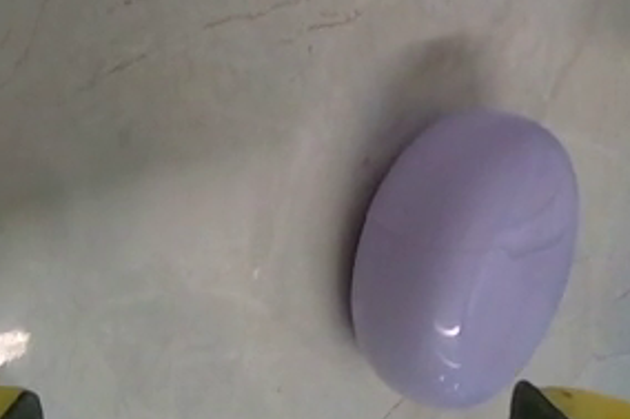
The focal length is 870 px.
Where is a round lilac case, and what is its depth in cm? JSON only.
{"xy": [464, 258], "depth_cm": 12.6}
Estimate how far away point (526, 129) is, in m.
0.14
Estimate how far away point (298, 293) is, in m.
0.13
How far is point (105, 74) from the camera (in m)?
0.10
